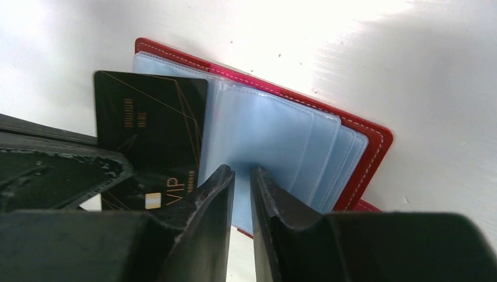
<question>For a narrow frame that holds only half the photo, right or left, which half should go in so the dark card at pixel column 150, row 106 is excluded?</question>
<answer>right</answer>
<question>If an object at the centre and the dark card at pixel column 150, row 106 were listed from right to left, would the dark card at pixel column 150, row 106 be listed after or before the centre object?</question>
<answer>after</answer>
